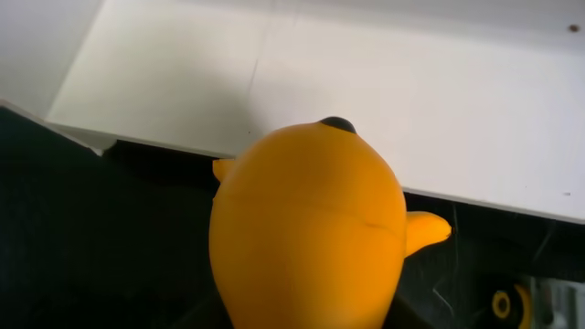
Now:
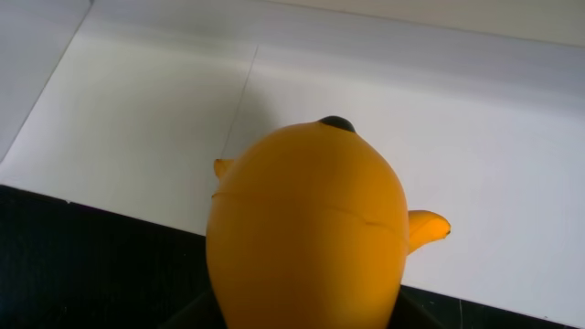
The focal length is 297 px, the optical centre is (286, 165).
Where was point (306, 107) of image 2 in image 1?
[319, 50]
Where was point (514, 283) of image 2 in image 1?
[499, 182]
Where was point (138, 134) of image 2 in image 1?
[172, 78]
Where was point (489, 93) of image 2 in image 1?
[476, 34]
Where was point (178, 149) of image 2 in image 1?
[209, 88]
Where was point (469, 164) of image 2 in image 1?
[460, 92]
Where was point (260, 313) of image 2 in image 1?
on the gripper
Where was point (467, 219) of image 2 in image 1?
[460, 135]
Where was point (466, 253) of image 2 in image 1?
[460, 161]
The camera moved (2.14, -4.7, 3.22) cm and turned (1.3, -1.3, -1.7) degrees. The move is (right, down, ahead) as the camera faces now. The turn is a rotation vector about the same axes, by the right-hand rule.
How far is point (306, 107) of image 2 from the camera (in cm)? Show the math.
In image 1: (319, 50)
Lens distortion: small
With the camera's turn undone = (319, 50) rotated by (-1.3, 1.3, 1.7) degrees = (329, 58)
Parallax in y = 58 - 107 = -49 px
Pixels from centre = 58 - 165 = -107 px
Depth = (focal length × move down - pixels from centre × move ahead) / parallax = (297 × (-4.7) - (-107) × 3.22) / (-49) = (-1395.9 - (-344.54)) / (-49) = -1051.36 / (-49) = 21.5 cm
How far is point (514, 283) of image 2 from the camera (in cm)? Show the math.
In image 1: (499, 182)
Lens distortion: small
With the camera's turn undone = (499, 182) rotated by (-1.3, 1.3, 1.7) degrees = (509, 196)
Parallax in y = 196 - 283 = -87 px
Pixels from centre = 196 - 165 = 31 px
Depth = (focal length × move down - pixels from centre × move ahead) / parallax = (297 × (-4.7) - 31 × 3.22) / (-87) = (-1395.9 - 99.82) / (-87) = -1495.72 / (-87) = 17.2 cm
